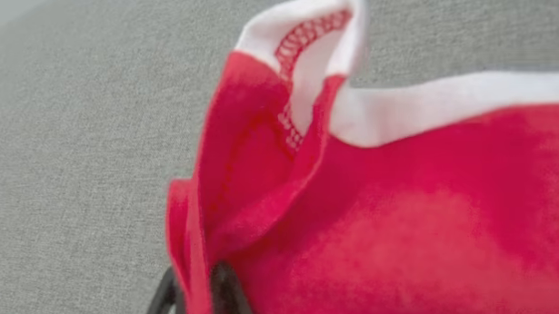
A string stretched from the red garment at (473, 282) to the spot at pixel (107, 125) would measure 19.8 cm.
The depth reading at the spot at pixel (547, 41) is 16.2 cm.
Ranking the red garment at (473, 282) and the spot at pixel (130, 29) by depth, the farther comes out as the spot at pixel (130, 29).
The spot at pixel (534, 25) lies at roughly 16.7 cm from the camera.
